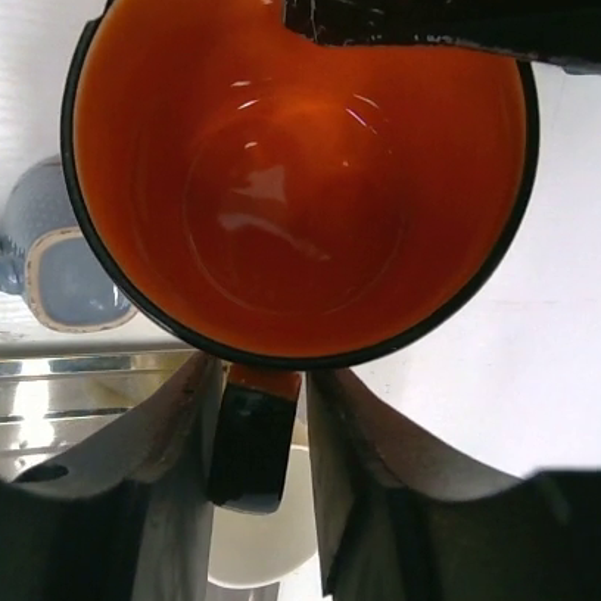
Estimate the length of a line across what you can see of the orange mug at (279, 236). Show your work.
True span ≈ 7.8 cm
Edge pixels: (62, 123), (441, 320)
Apparent span = sqrt((441 - 62)^2 + (320 - 123)^2) = 427 px
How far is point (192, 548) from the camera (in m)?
0.095
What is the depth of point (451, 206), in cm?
12.6
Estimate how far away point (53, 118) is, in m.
0.270
